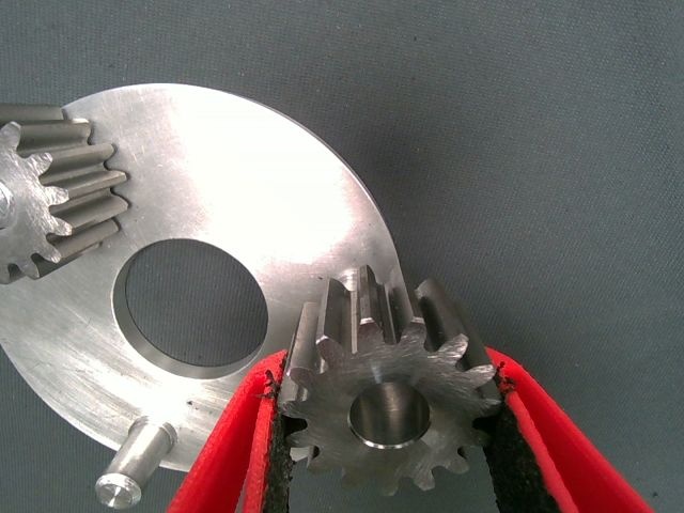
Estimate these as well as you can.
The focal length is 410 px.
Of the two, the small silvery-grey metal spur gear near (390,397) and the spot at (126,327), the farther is the spot at (126,327).
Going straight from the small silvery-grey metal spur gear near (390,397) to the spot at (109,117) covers ten centimetres.
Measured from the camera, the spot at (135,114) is eleven centimetres away.
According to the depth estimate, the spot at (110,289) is thirteen centimetres from the camera.
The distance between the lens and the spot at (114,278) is thirteen centimetres.
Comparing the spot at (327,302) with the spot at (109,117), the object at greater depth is the spot at (109,117).
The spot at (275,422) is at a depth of seven centimetres.
